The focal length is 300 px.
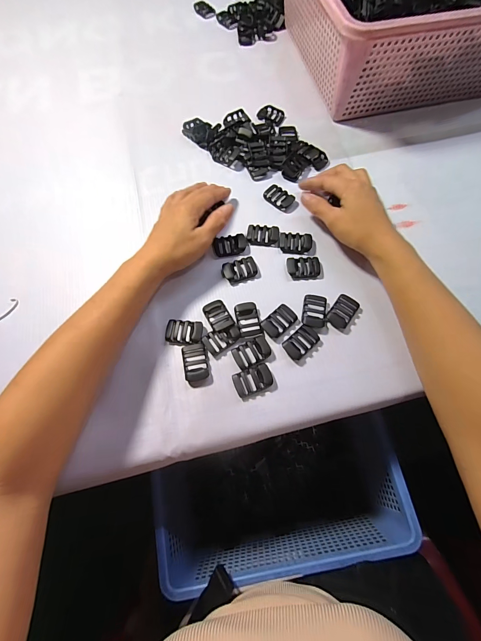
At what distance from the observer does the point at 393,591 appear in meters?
0.314

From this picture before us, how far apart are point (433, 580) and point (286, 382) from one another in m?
0.285

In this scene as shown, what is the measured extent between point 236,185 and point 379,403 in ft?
1.041

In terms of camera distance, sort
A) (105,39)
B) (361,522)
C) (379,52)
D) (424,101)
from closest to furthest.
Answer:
(379,52) < (361,522) < (424,101) < (105,39)

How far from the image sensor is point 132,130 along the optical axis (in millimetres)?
436

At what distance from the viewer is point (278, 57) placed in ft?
1.621

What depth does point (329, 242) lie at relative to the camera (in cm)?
36.7

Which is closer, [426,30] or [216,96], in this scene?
[426,30]

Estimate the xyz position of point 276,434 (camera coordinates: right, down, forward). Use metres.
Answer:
(0.037, 0.116, 0.307)

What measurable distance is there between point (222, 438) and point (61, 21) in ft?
2.451

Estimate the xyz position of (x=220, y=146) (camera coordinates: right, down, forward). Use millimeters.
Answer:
(-28, -241, 419)

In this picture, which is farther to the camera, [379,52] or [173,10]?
[173,10]

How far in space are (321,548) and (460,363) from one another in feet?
0.904

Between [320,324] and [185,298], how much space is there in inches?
6.01

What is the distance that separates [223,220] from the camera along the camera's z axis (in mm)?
338

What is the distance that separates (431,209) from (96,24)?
0.643 metres

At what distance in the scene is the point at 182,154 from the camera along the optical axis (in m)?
0.424

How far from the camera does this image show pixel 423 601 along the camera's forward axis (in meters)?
0.312

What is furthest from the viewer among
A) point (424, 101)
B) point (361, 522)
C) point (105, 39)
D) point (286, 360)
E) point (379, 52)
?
point (105, 39)

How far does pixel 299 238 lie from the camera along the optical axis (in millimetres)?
364

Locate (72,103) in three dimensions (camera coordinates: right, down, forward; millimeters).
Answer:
(-249, -322, 448)

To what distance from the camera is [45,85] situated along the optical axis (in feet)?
1.525
